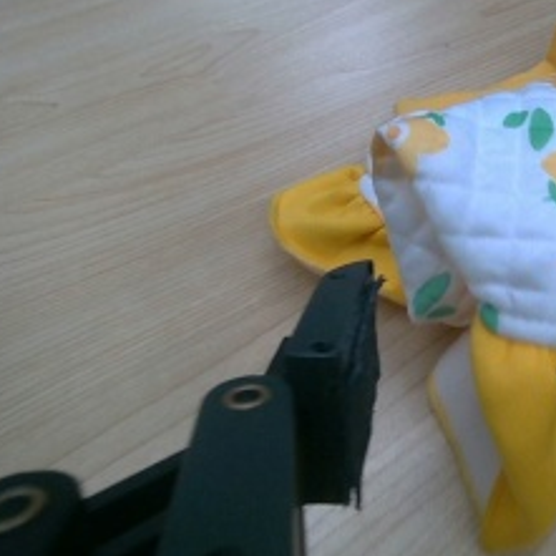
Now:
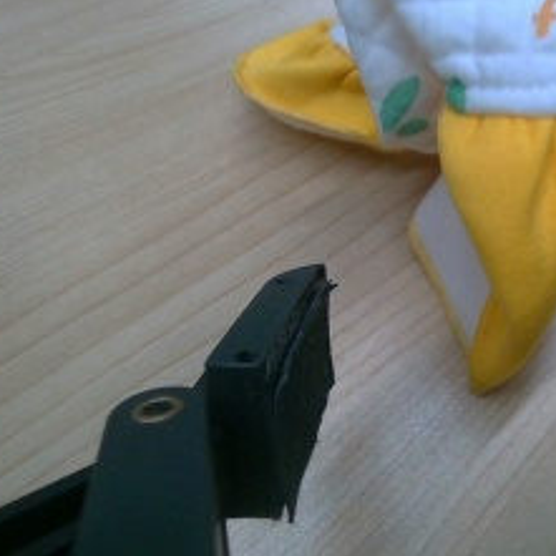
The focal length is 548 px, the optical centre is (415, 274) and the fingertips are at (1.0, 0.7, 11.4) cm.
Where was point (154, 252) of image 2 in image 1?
[189, 394]
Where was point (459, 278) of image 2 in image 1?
[473, 448]
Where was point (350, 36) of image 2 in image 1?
[390, 232]
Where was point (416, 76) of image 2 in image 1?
[448, 273]
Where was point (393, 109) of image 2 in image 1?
[426, 297]
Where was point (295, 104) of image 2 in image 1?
[325, 256]
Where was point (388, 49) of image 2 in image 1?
[424, 248]
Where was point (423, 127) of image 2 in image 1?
[451, 311]
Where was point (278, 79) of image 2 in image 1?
[310, 233]
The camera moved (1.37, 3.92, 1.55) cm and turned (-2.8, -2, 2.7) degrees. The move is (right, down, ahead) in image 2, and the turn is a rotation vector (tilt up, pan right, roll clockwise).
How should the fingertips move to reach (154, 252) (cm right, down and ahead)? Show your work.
Match in image 1: (189, 394)
Lens distortion: small
Without the rotation = (189, 394) rotated by (2.8, 2, -2.7) degrees = (218, 375)
Disparity in y = 375 − 252 = 123 px
Pixels from centre = 375 − 274 = 101 px
Depth = (focal length × move down − pixels from centre × move ahead) ÷ disparity = (548 × 3.92 − 101 × 1.55) ÷ 123 = (2148.16 − 156.55) ÷ 123 = 1991.61 ÷ 123 = 16.2 cm
Right of the camera = (x − centre x) × depth ÷ focal length = (154 − 415) × 16.2 ÷ 548 = -7.7 cm
Down from the camera = (y − centre y) × depth ÷ focal length = (252 − 274) × 16.2 ÷ 548 = -0.7 cm
From the fingertips = (right, down, depth) − fingertips = (-7.7, -0.7, 16.2) − (1.0, 0.7, 11.4) = (-8.7, -1.4, 4.8) cm
Between the fingers? no
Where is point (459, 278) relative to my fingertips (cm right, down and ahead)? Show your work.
Match in image 1: (473, 448)
Lens distortion: small
Without the rotation = (473, 448) rotated by (2.8, 2, -2.7) degrees = (499, 416)
Disparity in y = 416 − 278 = 138 px
Pixels from centre = 416 − 274 = 142 px
Depth = (focal length × move down − pixels from centre × move ahead) ÷ disparity = (548 × 3.92 − 142 × 1.55) ÷ 138 = (2148.16 − 220.1) ÷ 138 = 1928.06 ÷ 138 = 14.0 cm
Right of the camera = (x − centre x) × depth ÷ focal length = (459 − 415) × 14.0 ÷ 548 = 1.1 cm
Down from the camera = (y − centre y) × depth ÷ focal length = (278 − 274) × 14.0 ÷ 548 = 0.1 cm
From the fingertips = (right, down, depth) − fingertips = (1.1, 0.1, 14.0) − (1.0, 0.7, 11.4) = (0.1, -0.6, 2.6) cm
Between the fingers? no
